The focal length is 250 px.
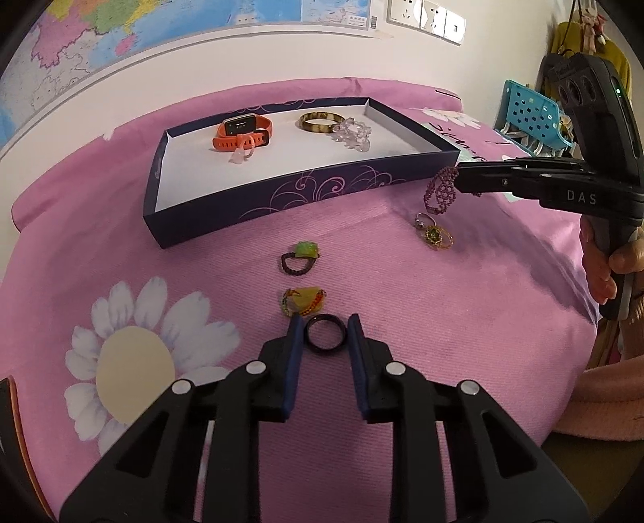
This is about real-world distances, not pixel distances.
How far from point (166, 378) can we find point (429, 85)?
2.294 feet

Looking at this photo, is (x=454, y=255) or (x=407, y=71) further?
(x=407, y=71)

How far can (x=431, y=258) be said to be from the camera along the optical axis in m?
0.164

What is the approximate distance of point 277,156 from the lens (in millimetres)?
235

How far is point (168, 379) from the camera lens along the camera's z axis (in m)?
0.101

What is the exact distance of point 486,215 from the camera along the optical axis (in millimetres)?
201

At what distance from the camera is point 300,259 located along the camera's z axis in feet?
0.513

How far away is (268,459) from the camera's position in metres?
0.083

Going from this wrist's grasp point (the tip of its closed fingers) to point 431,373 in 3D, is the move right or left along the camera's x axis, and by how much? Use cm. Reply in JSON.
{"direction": "right", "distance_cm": 5.8}

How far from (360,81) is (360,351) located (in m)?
0.477

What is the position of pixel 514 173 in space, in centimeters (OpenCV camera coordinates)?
(12.2, -5.5, 11.6)

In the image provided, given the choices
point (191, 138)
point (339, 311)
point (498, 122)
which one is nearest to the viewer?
point (339, 311)

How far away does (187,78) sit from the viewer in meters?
0.259

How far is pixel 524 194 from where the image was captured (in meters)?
0.116

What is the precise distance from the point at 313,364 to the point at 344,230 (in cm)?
9.6

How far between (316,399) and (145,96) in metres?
0.438

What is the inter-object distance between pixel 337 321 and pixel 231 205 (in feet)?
0.341

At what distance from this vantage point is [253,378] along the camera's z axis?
72 millimetres

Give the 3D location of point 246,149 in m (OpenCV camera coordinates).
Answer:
(-0.085, -0.121, 0.243)

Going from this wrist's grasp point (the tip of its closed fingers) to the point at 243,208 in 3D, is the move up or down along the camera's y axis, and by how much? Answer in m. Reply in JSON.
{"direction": "up", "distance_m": 0.071}

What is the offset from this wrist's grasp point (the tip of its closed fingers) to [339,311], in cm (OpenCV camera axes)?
(0.9, -0.6, 0.5)

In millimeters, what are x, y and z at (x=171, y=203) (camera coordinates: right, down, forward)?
(-134, -50, 184)

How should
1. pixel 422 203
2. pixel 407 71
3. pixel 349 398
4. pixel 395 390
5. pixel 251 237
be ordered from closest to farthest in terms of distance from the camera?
pixel 395 390 < pixel 349 398 < pixel 251 237 < pixel 422 203 < pixel 407 71

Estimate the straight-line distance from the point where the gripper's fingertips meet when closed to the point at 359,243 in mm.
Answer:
64

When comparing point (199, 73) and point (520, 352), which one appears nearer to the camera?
point (520, 352)

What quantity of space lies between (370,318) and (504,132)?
97.3cm

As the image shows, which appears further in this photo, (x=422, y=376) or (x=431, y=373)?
(x=431, y=373)
